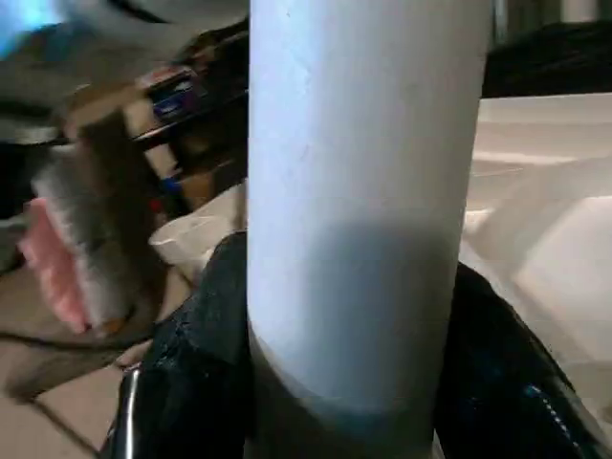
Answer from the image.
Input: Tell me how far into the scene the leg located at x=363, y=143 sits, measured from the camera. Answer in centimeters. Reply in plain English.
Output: 5.6 centimeters, roughly.
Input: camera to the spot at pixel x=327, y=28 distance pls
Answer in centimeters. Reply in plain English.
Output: It's roughly 5.4 centimeters from the lens.
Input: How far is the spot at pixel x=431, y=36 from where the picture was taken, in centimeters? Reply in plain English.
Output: It's 5.3 centimeters away.
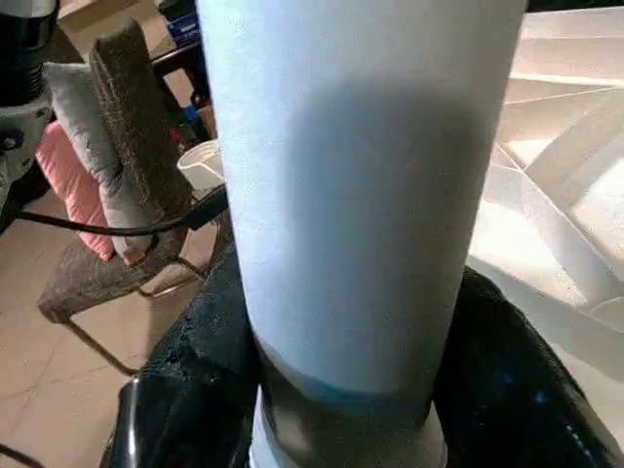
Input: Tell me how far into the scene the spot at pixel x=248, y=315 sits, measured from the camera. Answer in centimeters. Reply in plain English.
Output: 7.5 centimeters, roughly.
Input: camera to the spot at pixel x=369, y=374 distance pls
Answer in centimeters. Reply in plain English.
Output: It's roughly 6.9 centimeters from the lens.
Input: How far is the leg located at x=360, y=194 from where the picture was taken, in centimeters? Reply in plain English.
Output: It's 5.3 centimeters away.
